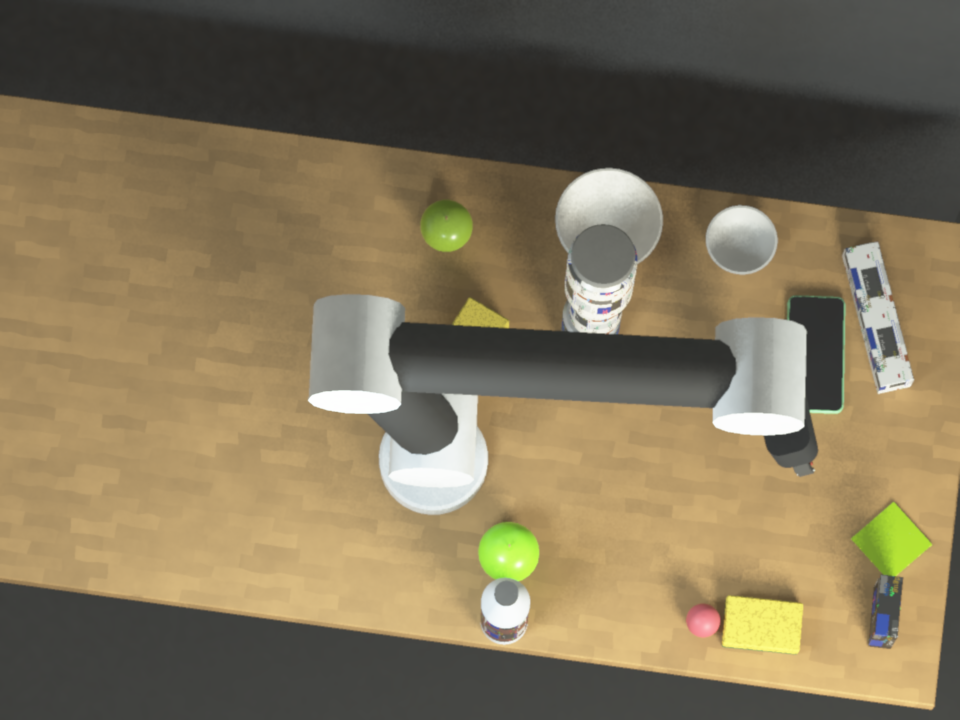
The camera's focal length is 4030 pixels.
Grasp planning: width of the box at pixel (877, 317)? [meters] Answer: 0.05 m.
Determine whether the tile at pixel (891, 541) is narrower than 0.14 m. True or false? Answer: True.
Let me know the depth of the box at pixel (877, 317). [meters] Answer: 5.19 m.
